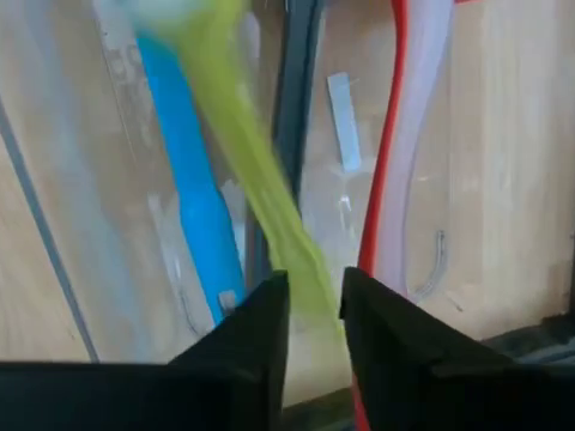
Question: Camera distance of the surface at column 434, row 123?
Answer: 18.5 cm

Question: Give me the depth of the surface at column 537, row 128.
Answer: 19.8 cm

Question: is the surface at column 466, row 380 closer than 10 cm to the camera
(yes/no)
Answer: yes

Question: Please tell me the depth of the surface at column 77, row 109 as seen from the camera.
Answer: 14.9 cm

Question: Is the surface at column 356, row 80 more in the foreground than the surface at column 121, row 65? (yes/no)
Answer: no

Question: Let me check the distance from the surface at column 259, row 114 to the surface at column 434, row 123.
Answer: 8.4 cm

